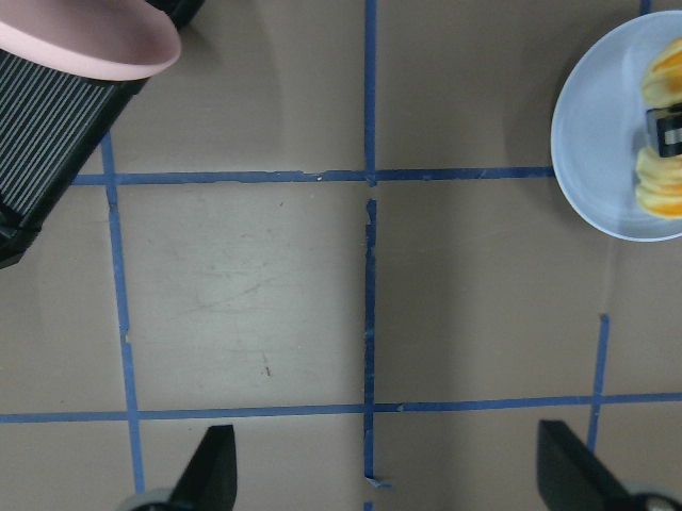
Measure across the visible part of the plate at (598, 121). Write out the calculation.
Real size ≈ 19.1 cm
Edge pixels: (616, 28), (616, 236)
Apparent size = 236 - 28 = 208 px
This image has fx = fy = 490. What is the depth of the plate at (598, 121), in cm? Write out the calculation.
Depth = focal length * real size / apparent size = 490 * 19.1 / 208 = 45.0 cm
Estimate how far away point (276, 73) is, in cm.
44.1
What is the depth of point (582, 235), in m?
0.497
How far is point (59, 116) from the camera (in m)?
0.390
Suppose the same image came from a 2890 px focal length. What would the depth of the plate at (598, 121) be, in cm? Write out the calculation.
Depth = focal length * real size / apparent size = 2890 * 19.1 / 208 = 265.4 cm
